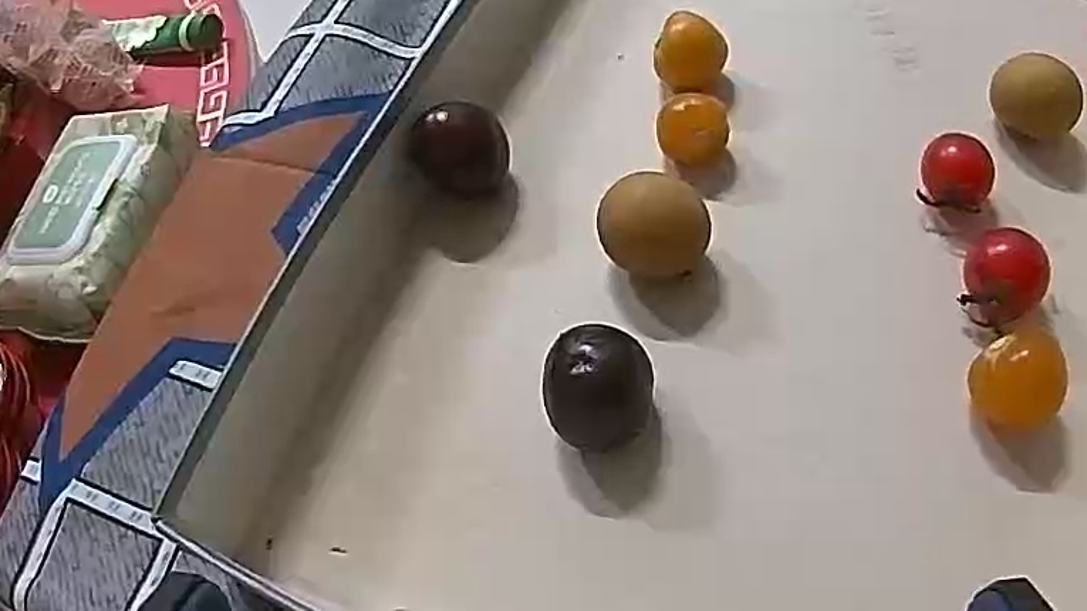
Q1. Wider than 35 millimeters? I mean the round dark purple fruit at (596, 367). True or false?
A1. False.

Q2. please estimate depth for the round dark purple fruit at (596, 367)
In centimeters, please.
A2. Around 18.6 centimeters.

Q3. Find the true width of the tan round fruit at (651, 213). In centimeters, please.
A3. Around 2.7 centimeters.

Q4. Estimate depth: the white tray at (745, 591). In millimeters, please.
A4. Around 179 millimeters.

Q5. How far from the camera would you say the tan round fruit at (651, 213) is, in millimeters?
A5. Around 204 millimeters.

